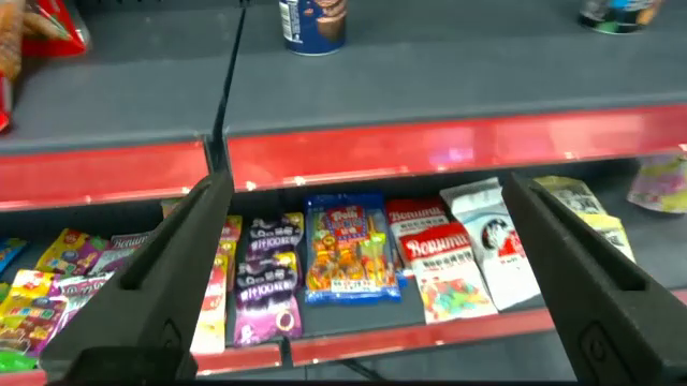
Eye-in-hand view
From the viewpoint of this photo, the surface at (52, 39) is 37.4 cm away.
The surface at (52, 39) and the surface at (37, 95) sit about 10.0 cm from each other.
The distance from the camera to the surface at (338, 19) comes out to 33.6 cm.
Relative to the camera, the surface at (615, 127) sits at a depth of 29.1 cm.
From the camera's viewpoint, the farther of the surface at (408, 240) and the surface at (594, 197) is the surface at (594, 197).
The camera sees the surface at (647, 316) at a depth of 7.2 cm.
